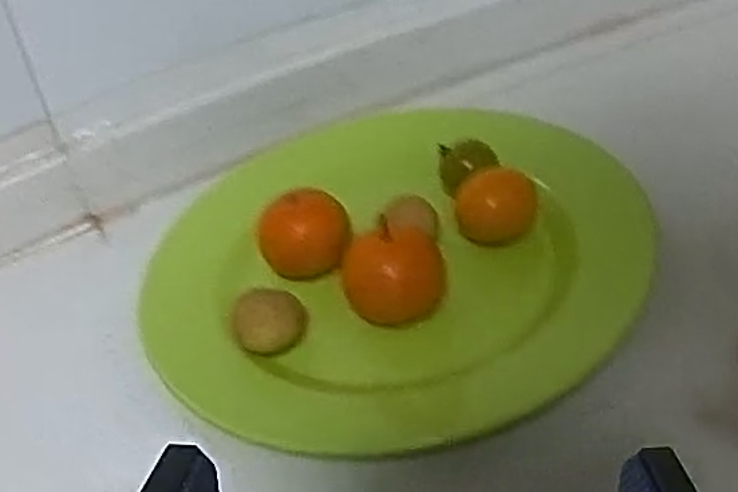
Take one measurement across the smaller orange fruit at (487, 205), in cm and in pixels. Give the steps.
Physical size: about 3.6 cm
Edge pixels: (454, 205), (537, 205)
Apparent size = 537 - 454 = 83 px
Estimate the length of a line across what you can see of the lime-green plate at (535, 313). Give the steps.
Physical size: about 21.4 cm
Edge pixels: (142, 339), (654, 225)
Apparent size = sqrt((654 - 142)^2 + (339 - 225)^2) = 525 px
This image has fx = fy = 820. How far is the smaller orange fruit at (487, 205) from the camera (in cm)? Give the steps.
Depth = focal length * physical size / apparent size = 820 * 3.6 / 83 = 35.6 cm
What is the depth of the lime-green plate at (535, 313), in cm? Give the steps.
Depth = focal length * physical size / apparent size = 820 * 21.4 / 525 = 33.4 cm
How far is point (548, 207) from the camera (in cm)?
36.7
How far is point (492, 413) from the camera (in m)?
0.270
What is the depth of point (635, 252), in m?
0.319
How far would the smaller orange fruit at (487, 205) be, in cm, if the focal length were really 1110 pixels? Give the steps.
Depth = focal length * physical size / apparent size = 1110 * 3.6 / 83 = 48.1 cm
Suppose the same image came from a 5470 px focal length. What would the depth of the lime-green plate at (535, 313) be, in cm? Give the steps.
Depth = focal length * physical size / apparent size = 5470 * 21.4 / 525 = 223.0 cm
